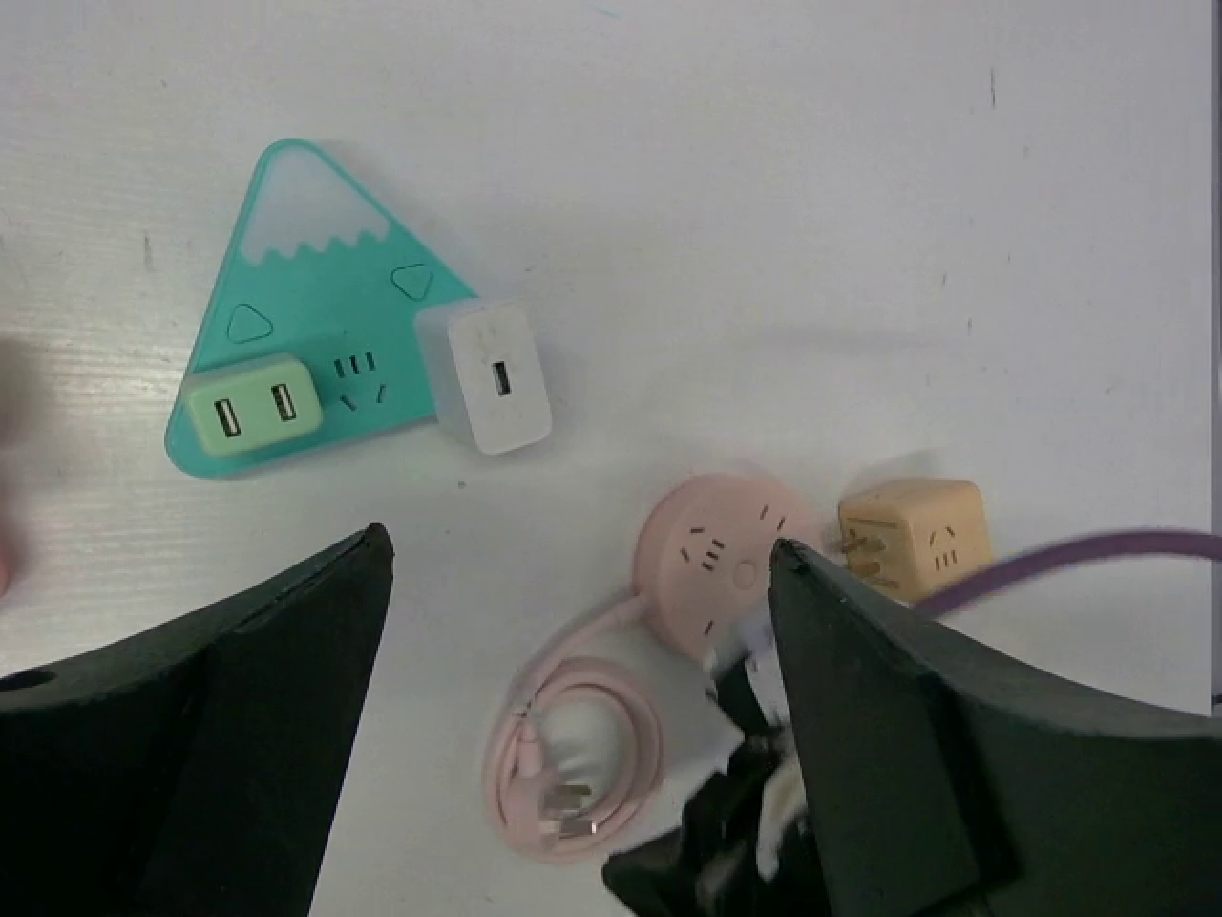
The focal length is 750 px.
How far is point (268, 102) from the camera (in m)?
0.32
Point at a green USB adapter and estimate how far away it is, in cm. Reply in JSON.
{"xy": [249, 409], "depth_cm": 24.9}
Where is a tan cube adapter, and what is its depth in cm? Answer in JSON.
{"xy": [917, 541], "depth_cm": 39.4}
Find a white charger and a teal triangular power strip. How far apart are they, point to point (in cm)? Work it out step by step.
White charger: at (485, 375), depth ~ 27.2 cm
Teal triangular power strip: at (317, 323), depth ~ 29.3 cm
Offset across the image ~ 7.4 cm
Depth offset = 29.3 - 27.2 = 2.1 cm
Distance = sqrt(offset across the image**2 + depth offset**2) = sqrt(7.4**2 + 2.1**2) = 7.7 cm
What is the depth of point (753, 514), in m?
0.39
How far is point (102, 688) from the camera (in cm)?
7.2
